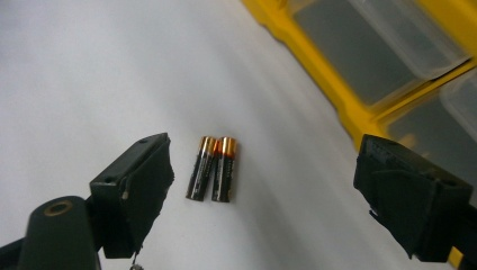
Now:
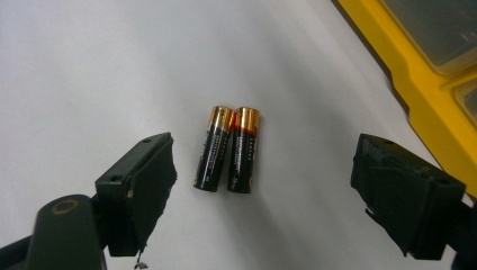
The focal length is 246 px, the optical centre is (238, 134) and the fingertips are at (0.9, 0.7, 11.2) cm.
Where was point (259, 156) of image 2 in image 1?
[236, 175]
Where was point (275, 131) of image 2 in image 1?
[249, 156]
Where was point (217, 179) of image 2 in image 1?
[204, 191]
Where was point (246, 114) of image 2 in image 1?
[227, 142]
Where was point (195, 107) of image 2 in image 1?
[187, 136]
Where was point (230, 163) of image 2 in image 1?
[213, 179]
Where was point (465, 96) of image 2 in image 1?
[387, 126]
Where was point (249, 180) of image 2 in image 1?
[228, 192]
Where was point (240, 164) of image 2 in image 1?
[221, 180]
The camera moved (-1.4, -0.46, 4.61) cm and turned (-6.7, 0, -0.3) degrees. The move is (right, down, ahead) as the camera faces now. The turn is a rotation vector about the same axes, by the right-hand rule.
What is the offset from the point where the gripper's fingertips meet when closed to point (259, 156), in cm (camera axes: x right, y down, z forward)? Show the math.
Same point in image 1: (236, 175)
Lens distortion: small
With the camera's turn undone = (236, 175) rotated by (6.7, 0, 0.3) degrees = (236, 146)
Shift in x = 236 − 259 = -23 px
Pixels from centre = 236 − 238 = -2 px
Depth = (focal length × move right − pixels from centre × move ahead) / shift = (246 × (-1.4) − (-2) × 4.61) / (-23) = (-344.4 − (-9.22)) / (-23) = -335.18 / (-23) = 14.6 cm
Right of the camera = (x − centre x) × depth / focal length = (259 − 238) × 14.6 / 246 = 1.2 cm
Down from the camera = (y − centre y) × depth / focal length = (156 − 134) × 14.6 / 246 = 1.3 cm
Offset = (right, down, depth) − fingertips = (1.2, 1.3, 14.6) − (0.9, 0.7, 11.2) = (0.3, 0.6, 3.4) cm
Is that point where the fingertips would close? no
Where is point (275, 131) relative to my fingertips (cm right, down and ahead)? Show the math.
Same point in image 1: (249, 156)
Lens distortion: small
With the camera's turn undone = (249, 156) rotated by (6.7, 0, 0.3) degrees = (249, 127)
Shift in x = 249 − 275 = -26 px
Pixels from centre = 249 − 238 = 11 px
Depth = (focal length × move right − pixels from centre × move ahead) / shift = (246 × (-1.4) − 11 × 4.61) / (-26) = (-344.4 − 50.71) / (-26) = -395.11 / (-26) = 15.2 cm
Right of the camera = (x − centre x) × depth / focal length = (275 − 238) × 15.2 / 246 = 2.3 cm
Down from the camera = (y − centre y) × depth / focal length = (131 − 134) × 15.2 / 246 = -0.2 cm
Offset = (right, down, depth) − fingertips = (2.3, -0.2, 15.2) − (0.9, 0.7, 11.2) = (1.4, -0.9, 4.0) cm
Is that point where the fingertips would close? no
